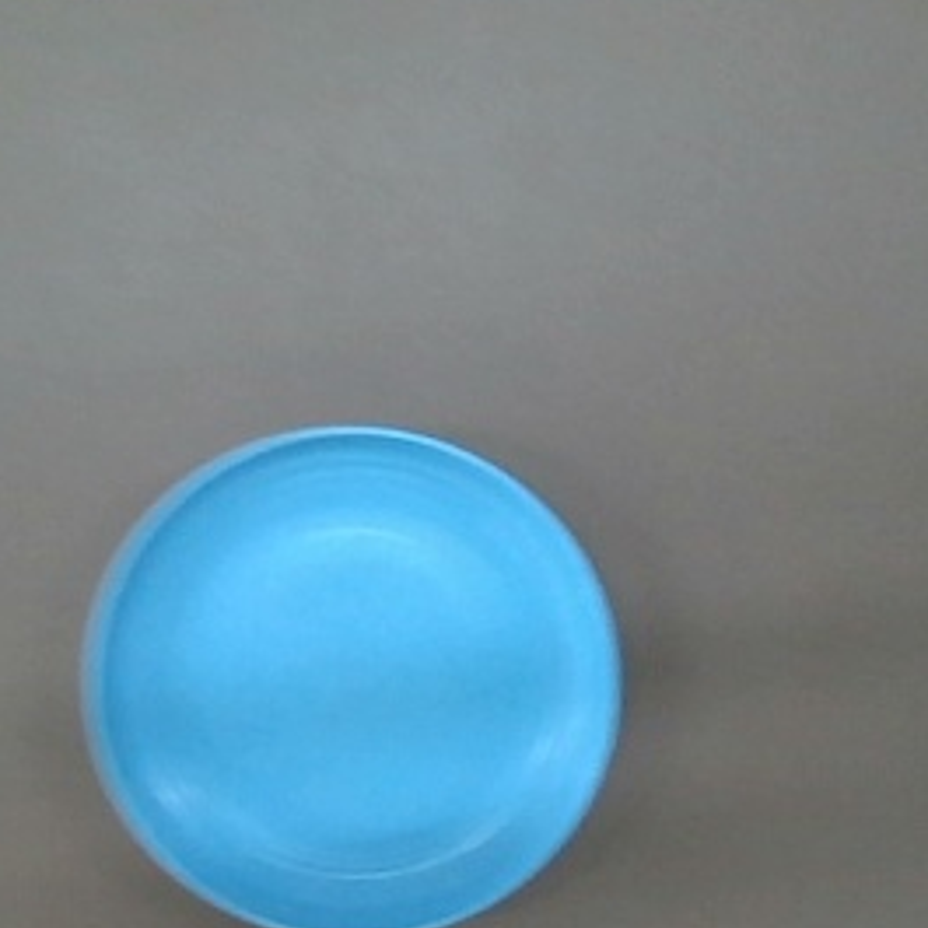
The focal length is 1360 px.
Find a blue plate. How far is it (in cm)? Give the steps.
Location: (351, 681)
Edges: (82, 684), (621, 684)
Span in the image = 621 − 82 = 539 px
Physical span ≈ 20.0 cm
Depth = focal length × physical span / span in the image = 1360 × 20.0 / 539 = 50.5 cm
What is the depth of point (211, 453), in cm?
51.4
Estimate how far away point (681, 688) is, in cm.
53.1
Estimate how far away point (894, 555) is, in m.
0.52
